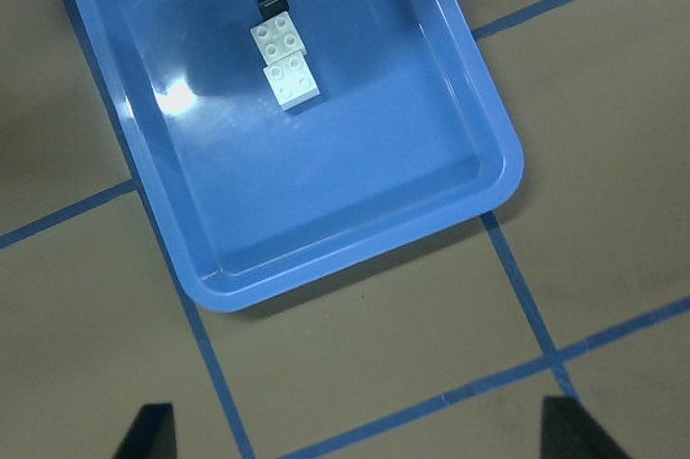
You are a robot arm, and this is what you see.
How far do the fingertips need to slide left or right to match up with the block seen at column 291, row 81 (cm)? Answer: 2.7 cm to the left
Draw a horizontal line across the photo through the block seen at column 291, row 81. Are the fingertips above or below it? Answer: below
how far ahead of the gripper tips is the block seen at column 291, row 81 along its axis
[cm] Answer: 31.2 cm
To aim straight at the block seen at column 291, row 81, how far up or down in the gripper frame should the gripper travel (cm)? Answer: 11.2 cm up
